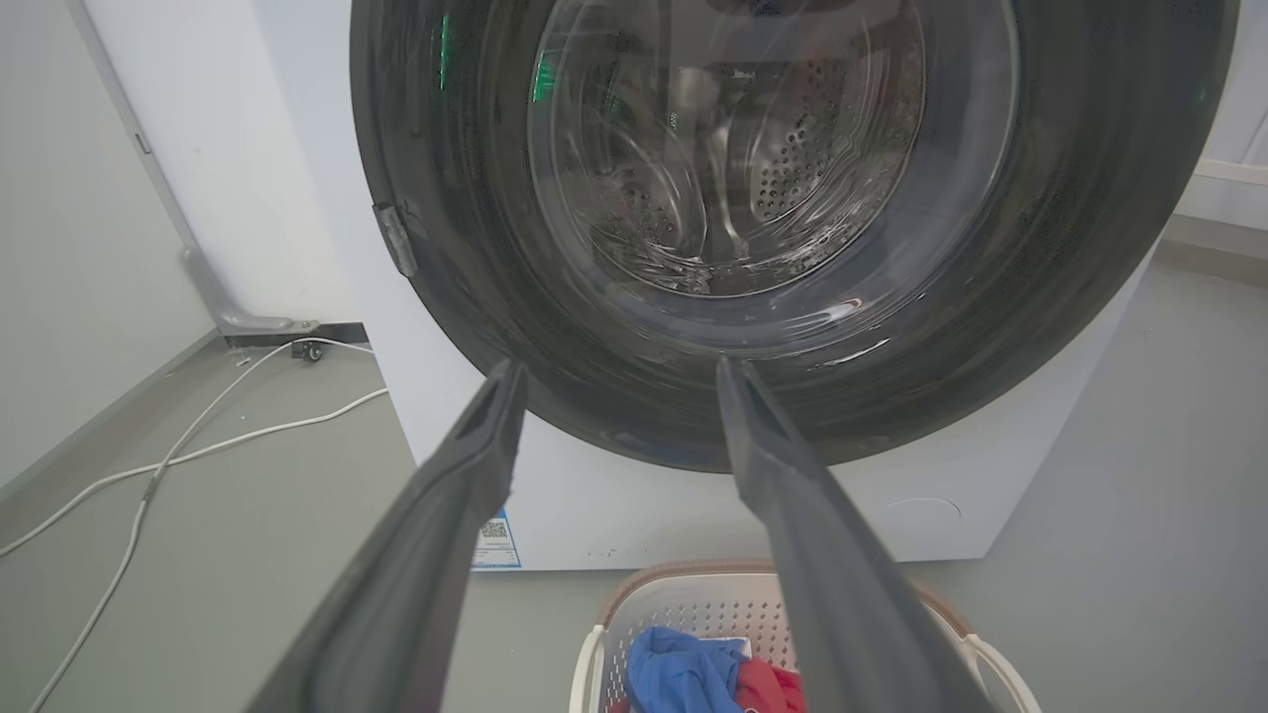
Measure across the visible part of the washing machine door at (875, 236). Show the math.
Actual size ≈ 48.3 cm
Edges: (382, 236), (1157, 236)
Apparent size = 1157 - 382 = 775 px
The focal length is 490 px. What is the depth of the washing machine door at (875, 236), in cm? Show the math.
Distance = focal length * actual size / apparent size = 490 * 48.3 / 775 = 30.5 cm
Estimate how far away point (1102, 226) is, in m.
0.287
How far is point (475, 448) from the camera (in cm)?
8.2
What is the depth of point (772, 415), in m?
0.082
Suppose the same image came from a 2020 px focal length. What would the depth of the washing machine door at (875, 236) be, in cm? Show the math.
Distance = focal length * actual size / apparent size = 2020 * 48.3 / 775 = 125.9 cm
